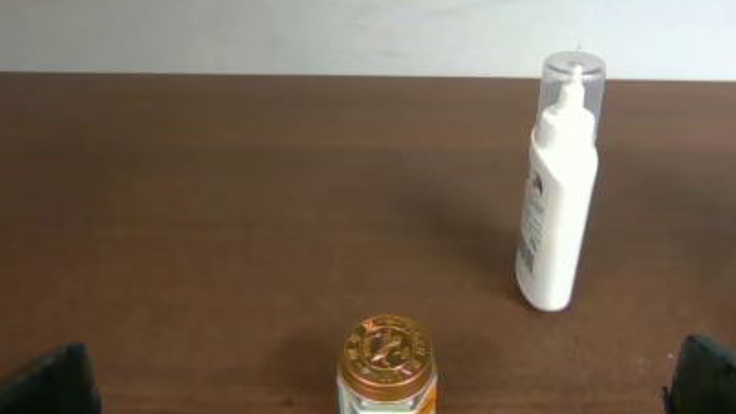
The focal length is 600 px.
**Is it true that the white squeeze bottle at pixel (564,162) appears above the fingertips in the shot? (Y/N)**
Y

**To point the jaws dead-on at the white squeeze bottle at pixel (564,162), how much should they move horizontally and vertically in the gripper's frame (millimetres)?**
85 millimetres right; 58 millimetres down

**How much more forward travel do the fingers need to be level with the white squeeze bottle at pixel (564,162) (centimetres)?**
19 centimetres

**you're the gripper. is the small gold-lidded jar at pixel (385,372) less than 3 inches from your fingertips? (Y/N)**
N

